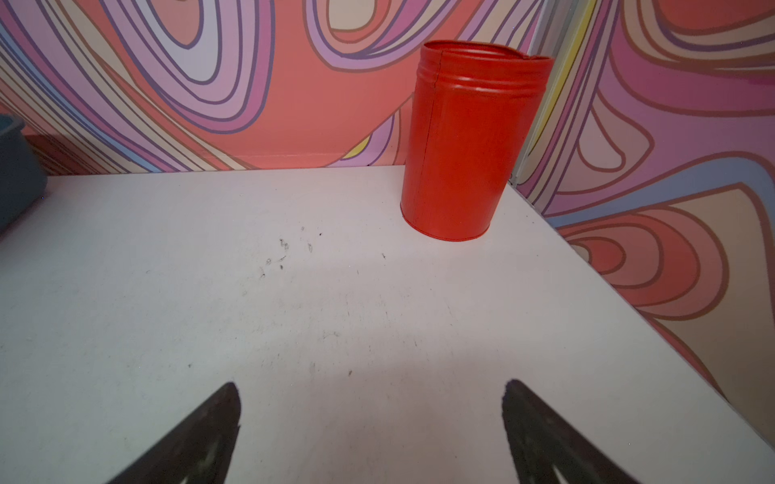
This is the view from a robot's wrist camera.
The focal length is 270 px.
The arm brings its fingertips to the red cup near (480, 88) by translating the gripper 3.2 in right, 3.7 in up and 7.2 in forward.
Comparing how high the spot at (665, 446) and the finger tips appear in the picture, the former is lower.
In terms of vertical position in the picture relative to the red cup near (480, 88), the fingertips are further down.
